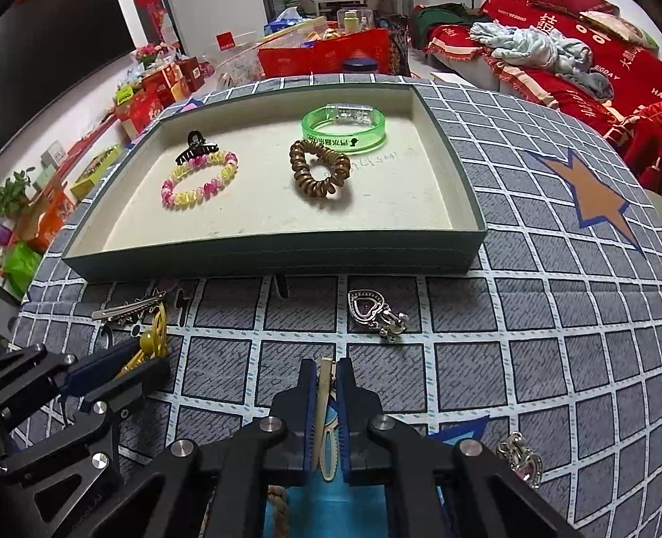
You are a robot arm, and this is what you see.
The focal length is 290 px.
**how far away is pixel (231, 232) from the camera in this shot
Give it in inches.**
7.1 in.

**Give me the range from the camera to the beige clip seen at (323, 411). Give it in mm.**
110 mm.

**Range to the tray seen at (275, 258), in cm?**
14.6 cm.

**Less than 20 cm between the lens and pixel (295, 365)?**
Yep.

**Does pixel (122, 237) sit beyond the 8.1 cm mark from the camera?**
Yep.

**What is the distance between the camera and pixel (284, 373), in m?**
0.129 m.

